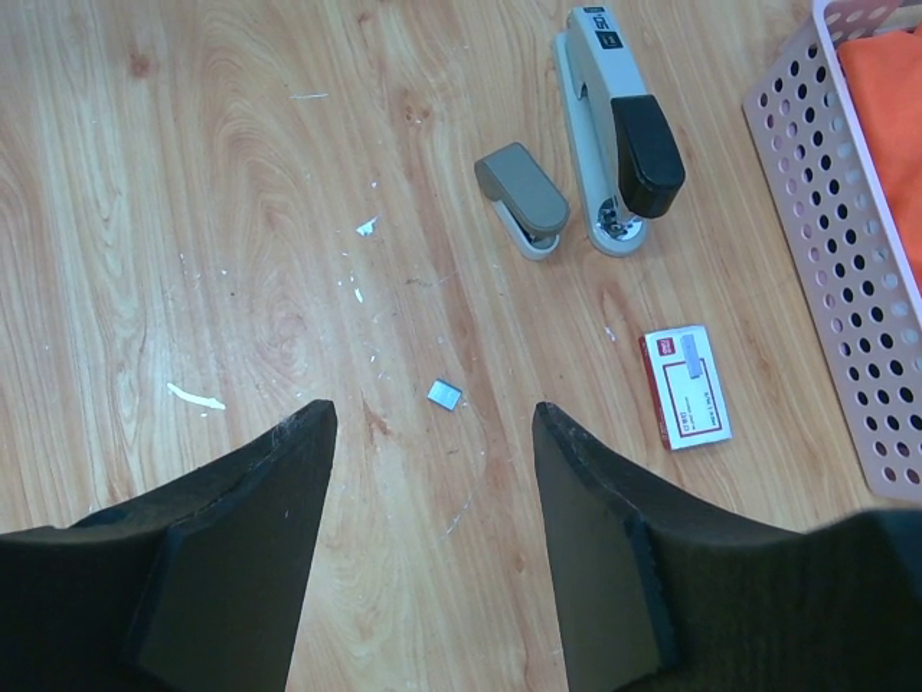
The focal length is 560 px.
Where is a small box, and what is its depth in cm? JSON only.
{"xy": [689, 402], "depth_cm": 32.4}
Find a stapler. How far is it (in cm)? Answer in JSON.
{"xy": [623, 143], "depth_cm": 29.9}
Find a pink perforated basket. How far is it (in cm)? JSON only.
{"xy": [850, 258], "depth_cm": 30.8}
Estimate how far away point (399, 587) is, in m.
0.303
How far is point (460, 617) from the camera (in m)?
0.304
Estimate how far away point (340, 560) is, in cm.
30.3
